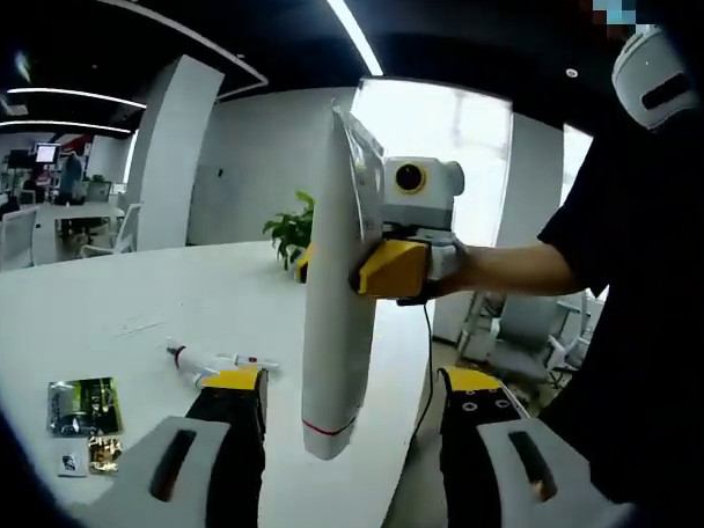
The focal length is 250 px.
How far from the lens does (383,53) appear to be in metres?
1.96

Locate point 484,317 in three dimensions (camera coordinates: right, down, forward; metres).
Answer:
(1.290, 0.530, 2.102)

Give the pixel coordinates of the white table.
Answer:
[118, 294]

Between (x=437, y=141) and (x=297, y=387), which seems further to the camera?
(x=437, y=141)

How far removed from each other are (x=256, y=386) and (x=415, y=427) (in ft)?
1.25

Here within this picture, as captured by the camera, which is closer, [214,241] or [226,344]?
[226,344]

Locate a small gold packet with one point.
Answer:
(104, 448)

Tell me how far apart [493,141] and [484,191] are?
575 mm

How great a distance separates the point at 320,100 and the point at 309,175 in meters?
1.03

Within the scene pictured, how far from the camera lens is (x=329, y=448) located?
11.2 centimetres

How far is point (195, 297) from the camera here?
613 mm

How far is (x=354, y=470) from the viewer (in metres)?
0.25

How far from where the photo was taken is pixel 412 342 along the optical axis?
67.5 centimetres

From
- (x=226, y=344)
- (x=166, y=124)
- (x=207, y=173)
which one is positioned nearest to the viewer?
(x=226, y=344)

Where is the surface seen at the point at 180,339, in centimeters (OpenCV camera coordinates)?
(-36.8, 16.4, 41.2)

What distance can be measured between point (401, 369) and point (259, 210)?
288.4 centimetres

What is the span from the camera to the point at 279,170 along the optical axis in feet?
9.15

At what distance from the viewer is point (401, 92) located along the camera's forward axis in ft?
7.35

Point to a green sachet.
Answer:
(82,404)

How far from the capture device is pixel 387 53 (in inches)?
76.61

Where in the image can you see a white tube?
(336, 317)

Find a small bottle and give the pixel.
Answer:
[215,366]
